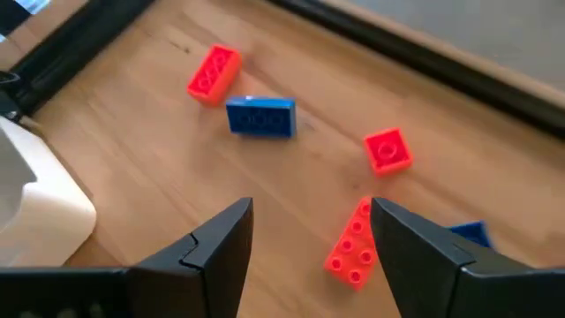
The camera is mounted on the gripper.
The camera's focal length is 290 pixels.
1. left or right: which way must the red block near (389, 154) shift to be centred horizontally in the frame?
left
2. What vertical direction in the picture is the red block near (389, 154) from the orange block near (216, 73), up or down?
down
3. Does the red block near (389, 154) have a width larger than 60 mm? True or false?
false
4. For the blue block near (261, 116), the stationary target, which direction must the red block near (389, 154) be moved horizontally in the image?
left
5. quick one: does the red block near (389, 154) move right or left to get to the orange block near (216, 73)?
left
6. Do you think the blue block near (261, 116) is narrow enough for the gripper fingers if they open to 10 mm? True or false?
false
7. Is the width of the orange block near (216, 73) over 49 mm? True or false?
false
